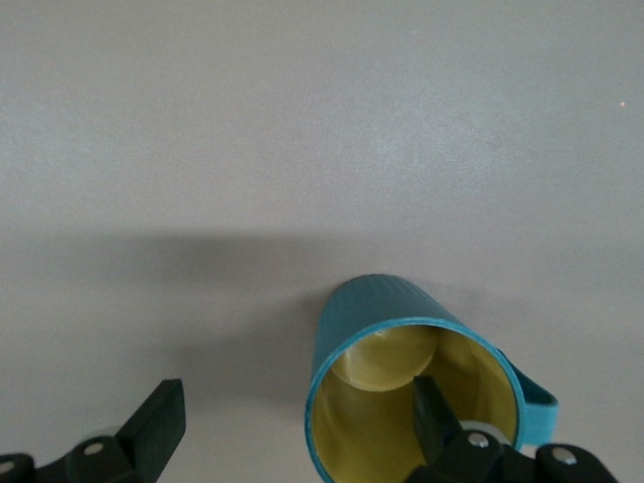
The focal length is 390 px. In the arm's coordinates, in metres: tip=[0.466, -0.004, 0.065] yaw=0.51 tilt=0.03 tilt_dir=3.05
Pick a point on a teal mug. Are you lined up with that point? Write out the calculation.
Teal mug: at (347, 420)
Going straight down, the gripper lands at: (307, 330)
Gap right in the image ~ 0.022 m
Gap up in the image ~ -0.036 m
Image right, in the arm's axes = (cos(yaw), sin(yaw)) = (cos(0.51), sin(0.51)) = (0.873, 0.488)
Image up, in the arm's axes = (-sin(yaw), cos(yaw)) = (-0.488, 0.873)
Move = gap right * image right + gap up * image up = 0.022 * (0.873, 0.488) + (-0.036) * (-0.488, 0.873) = (0.037, -0.021) m
New position = tip + move = (0.466, -0.004) + (0.037, -0.021) = (0.503, -0.025) m
Length of the move = sqrt(0.037**2 + (-0.021)**2) = 0.043 m
Lined up (within 0.02 m)? 0.043 >= 0.02, so no
